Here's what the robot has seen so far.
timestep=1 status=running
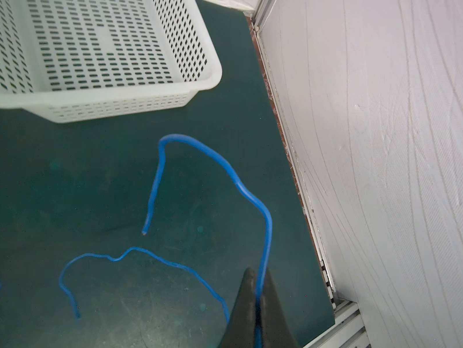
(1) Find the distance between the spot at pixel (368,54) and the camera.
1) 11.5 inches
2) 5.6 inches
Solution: 1
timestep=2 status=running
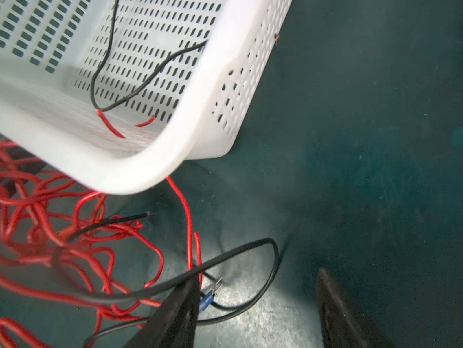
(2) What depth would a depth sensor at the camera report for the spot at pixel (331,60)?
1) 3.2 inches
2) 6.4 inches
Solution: 2
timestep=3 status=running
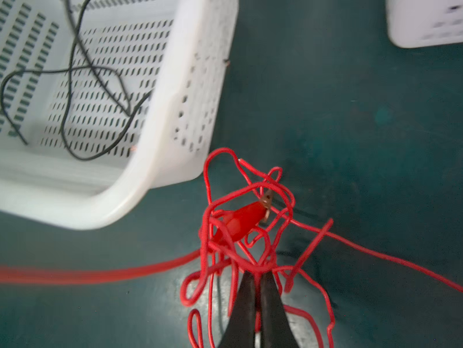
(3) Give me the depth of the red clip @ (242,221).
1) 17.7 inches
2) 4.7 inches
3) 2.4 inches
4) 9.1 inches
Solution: 2
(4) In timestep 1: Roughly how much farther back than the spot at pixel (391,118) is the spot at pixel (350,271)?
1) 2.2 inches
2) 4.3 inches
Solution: 2
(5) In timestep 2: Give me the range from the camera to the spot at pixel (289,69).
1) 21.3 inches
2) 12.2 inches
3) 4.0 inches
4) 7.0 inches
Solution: 4
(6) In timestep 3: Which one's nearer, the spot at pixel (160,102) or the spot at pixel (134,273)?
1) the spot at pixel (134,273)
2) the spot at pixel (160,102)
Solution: 2
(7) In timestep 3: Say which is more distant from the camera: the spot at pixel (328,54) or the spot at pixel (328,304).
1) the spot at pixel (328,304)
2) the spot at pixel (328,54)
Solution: 2
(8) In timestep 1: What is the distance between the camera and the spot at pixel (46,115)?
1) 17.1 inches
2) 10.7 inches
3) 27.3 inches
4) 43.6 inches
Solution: 2
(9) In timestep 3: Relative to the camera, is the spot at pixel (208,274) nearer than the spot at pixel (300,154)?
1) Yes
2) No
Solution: 1
